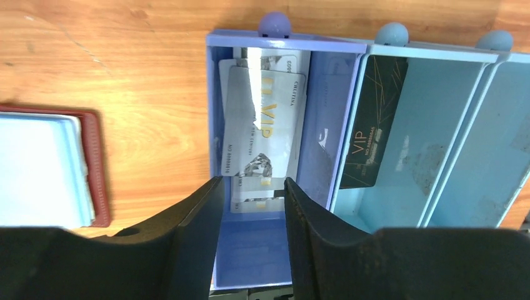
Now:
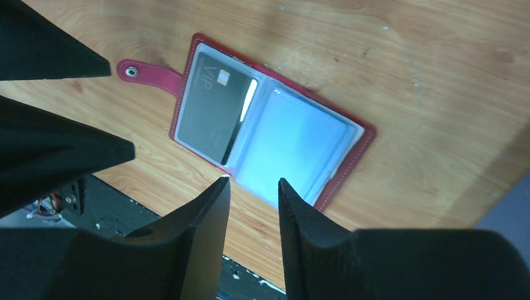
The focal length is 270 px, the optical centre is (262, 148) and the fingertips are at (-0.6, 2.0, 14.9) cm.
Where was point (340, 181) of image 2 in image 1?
[99, 172]
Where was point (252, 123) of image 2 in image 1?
out of view
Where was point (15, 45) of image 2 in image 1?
out of view
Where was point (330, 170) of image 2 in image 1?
[80, 168]
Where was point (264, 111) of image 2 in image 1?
out of view
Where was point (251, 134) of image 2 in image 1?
out of view
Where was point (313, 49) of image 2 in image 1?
out of view
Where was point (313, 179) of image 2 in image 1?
[72, 183]
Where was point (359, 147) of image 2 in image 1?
[88, 135]
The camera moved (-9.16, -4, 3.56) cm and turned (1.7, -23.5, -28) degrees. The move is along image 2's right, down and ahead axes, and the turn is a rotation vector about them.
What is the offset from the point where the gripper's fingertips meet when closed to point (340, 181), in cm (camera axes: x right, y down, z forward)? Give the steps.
Same point in image 1: (99, 172)
Lens distortion: small
With the camera's turn undone = (99, 172) rotated by (-1.7, 23.5, 28) degrees = (227, 132)
Disparity in x = 227 - 340 = -113 px
Pixels from centre = 227 - 262 = -35 px
Depth = (focal length × move right - pixels from centre × move ahead) / disparity = (270 × (-9.16) - (-35) × 3.56) / (-113) = (-2473.2 - (-124.6)) / (-113) = -2348.6 / (-113) = 20.8 cm
Right of the camera = (x - centre x) × depth / focal length = (340 - 262) × 20.8 / 270 = 6.0 cm
Down from the camera = (y - centre y) × depth / focal length = (181 - 148) × 20.8 / 270 = 2.5 cm
Offset = (right, down, depth) - fingertips = (6.0, 2.5, 20.8) - (-0.6, 2.0, 14.9) = (6.6, 0.5, 5.9) cm
Would the fingertips close on that exact spot? no
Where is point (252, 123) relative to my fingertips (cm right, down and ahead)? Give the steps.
Same point in image 1: out of view, so can't triangulate
Depth by eye ≈ 21.5 cm
Right of the camera = (x - centre x) × depth / focal length = (252 - 262) × 21.5 / 270 = -0.8 cm
Down from the camera = (y - centre y) × depth / focal length = (123 - 148) × 21.5 / 270 = -2.0 cm
Offset = (right, down, depth) - fingertips = (-0.8, -2.0, 21.5) - (-0.6, 2.0, 14.9) = (-0.2, -4.0, 6.6) cm
Would the fingertips close on that exact spot? no
